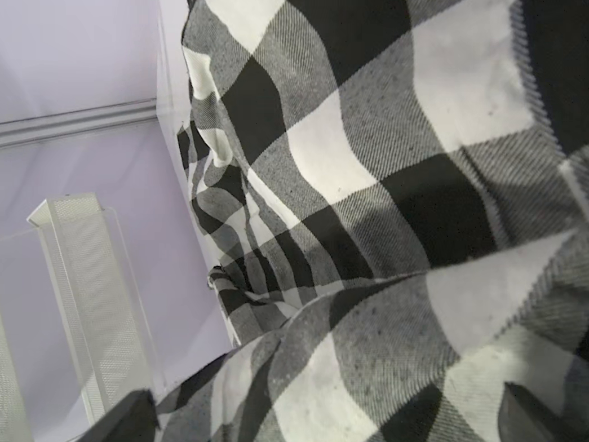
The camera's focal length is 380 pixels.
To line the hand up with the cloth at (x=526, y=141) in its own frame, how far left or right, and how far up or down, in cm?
5.1 cm right / 5.5 cm up

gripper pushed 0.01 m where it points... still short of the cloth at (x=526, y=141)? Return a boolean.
true

